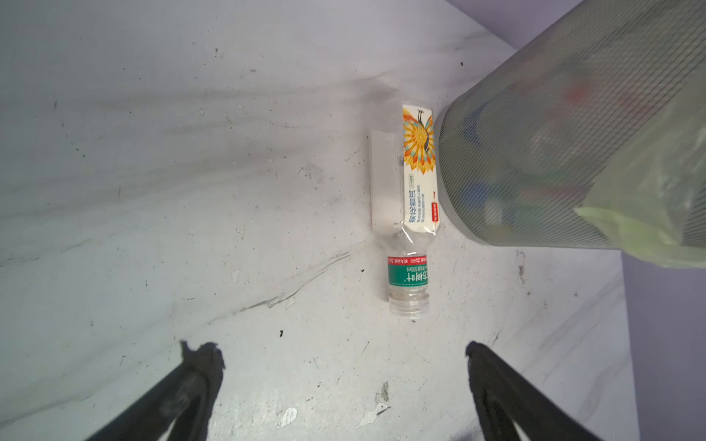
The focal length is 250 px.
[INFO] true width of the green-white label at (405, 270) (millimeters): 27
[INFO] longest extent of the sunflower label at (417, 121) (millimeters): 115
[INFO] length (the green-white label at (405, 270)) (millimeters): 38
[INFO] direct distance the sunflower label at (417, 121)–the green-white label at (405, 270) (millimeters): 136
